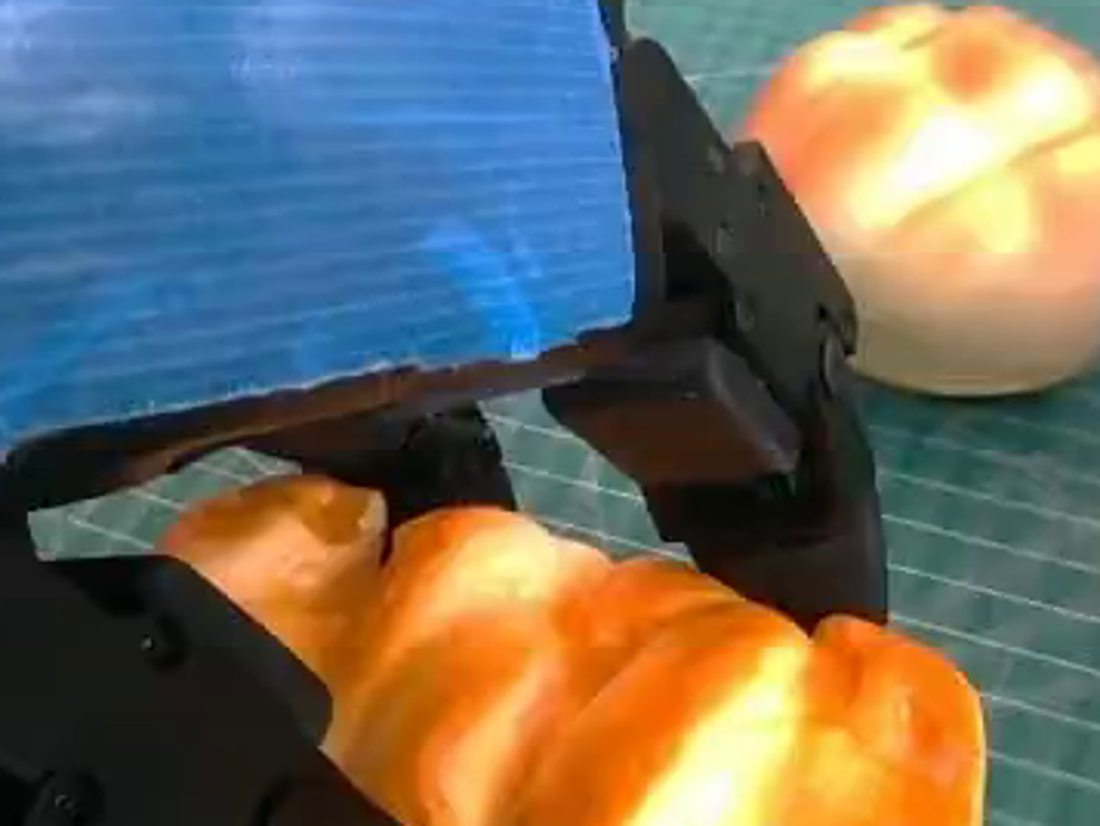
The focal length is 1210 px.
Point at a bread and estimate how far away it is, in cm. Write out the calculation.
Location: (965, 161)
Endpoints: (885, 11), (1065, 376)
Size in pixels = √((1065 − 885)² + (376 − 11)²) = 407 px
Physical size ≈ 6.9 cm
Depth = focal length × physical size / size in pixels = 1210 × 6.9 / 407 = 20.5 cm
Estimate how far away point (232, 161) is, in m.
0.066
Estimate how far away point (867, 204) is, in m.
0.189
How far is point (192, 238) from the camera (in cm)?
6.5
